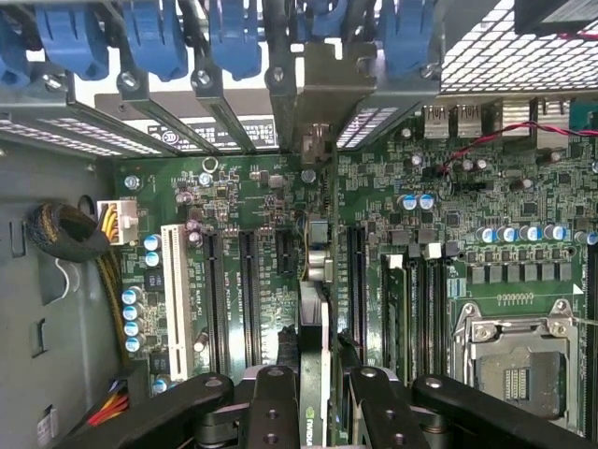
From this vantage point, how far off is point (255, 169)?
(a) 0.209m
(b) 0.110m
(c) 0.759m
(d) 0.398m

a

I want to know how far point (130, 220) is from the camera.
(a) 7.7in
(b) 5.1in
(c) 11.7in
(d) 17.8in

a

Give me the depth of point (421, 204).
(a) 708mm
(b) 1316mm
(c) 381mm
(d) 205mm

d

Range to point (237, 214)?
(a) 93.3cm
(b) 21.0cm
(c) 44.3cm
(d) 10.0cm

b

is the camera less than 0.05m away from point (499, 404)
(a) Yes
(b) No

b

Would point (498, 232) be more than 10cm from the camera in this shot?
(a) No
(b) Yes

b

